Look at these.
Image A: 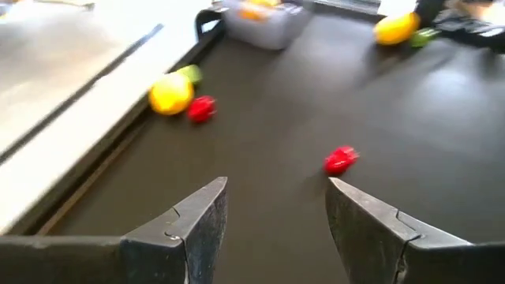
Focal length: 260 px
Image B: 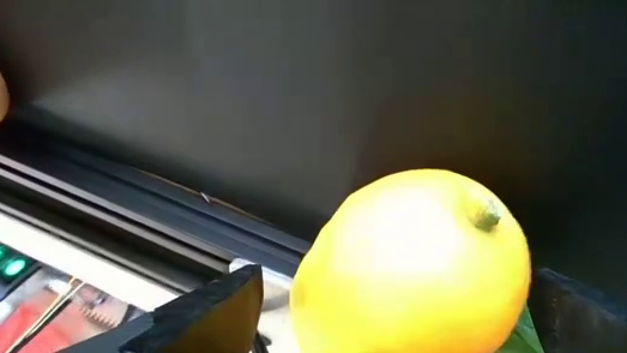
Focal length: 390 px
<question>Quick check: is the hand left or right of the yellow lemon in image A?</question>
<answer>Right.</answer>
